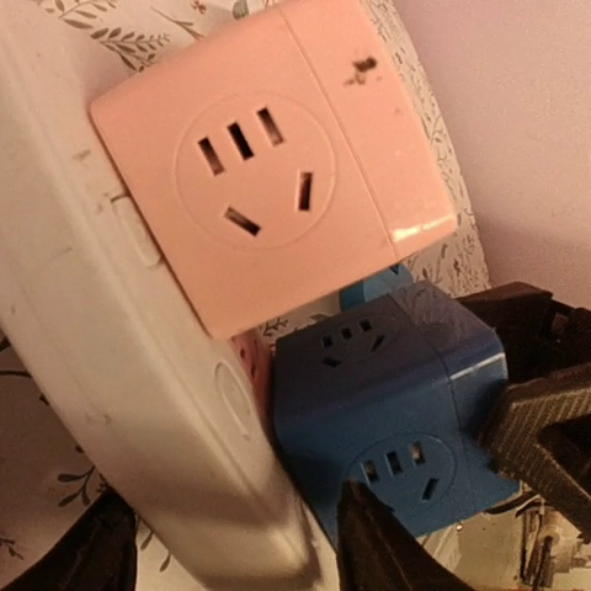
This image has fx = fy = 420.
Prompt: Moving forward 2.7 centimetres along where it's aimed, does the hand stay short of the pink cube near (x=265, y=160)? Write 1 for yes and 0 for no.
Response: 0

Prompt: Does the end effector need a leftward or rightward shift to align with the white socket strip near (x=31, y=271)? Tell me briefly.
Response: Pretty sure it's left.

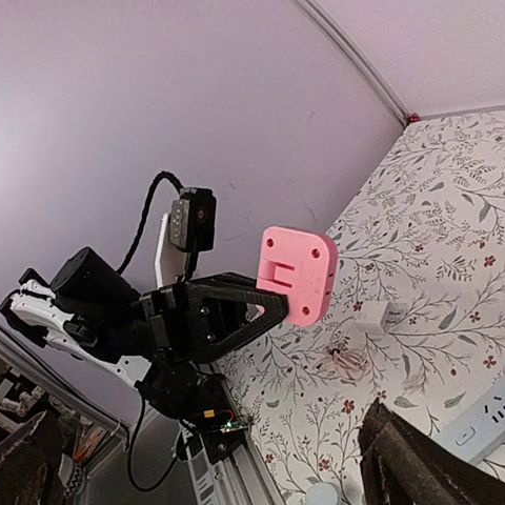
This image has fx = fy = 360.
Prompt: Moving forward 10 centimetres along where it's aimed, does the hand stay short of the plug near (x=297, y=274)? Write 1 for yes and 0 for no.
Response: 1

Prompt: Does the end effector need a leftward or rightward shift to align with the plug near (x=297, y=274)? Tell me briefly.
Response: Pretty sure it's right.

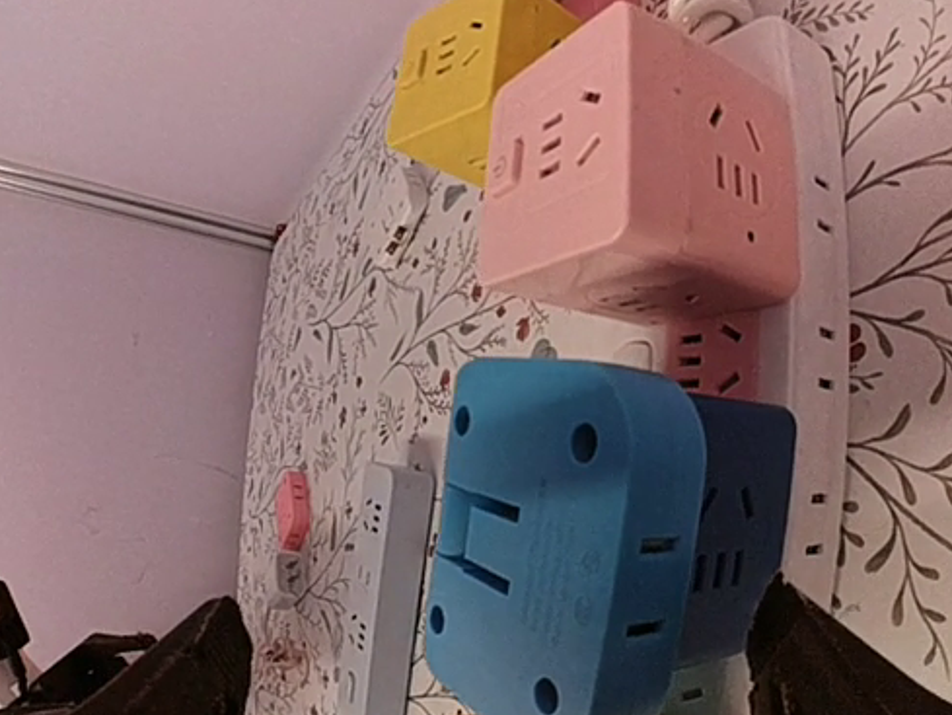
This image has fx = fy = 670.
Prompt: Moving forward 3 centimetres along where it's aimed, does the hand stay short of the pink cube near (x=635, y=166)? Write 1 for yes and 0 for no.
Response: 1

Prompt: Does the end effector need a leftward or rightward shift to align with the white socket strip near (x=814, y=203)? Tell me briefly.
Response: Pretty sure it's right.

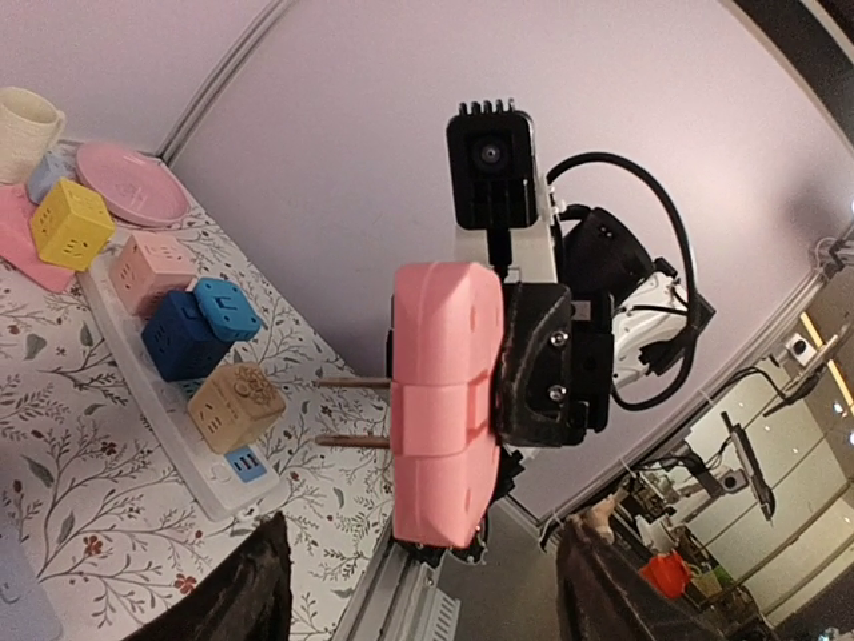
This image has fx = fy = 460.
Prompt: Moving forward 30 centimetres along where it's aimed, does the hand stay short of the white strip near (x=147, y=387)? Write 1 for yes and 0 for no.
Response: 0

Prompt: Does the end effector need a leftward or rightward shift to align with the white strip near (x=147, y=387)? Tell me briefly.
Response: Pretty sure it's left.

